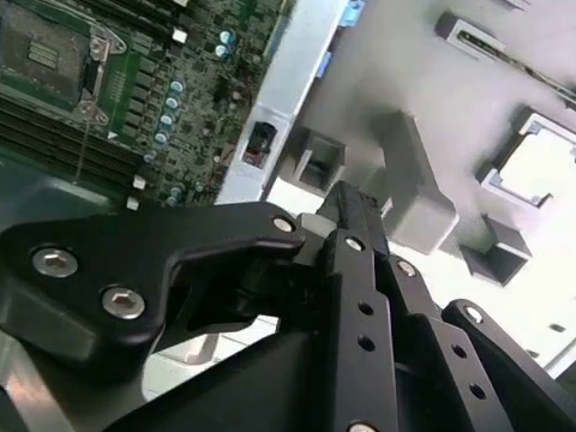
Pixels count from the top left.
Given pixel (190, 153) and pixel (365, 25), return the one closer to the camera. pixel (365, 25)
What's the depth of pixel (553, 105) in this frame in m? Just the number. 0.331
Looking at this photo, what's the depth of pixel (521, 0) in m? Just the number. 0.284
Please give distance of pixel (559, 265) from pixel (365, 25). Answer in m. Just the number. 0.271
What's the distance to pixel (366, 159) from the camera position in m? Just the number. 0.366
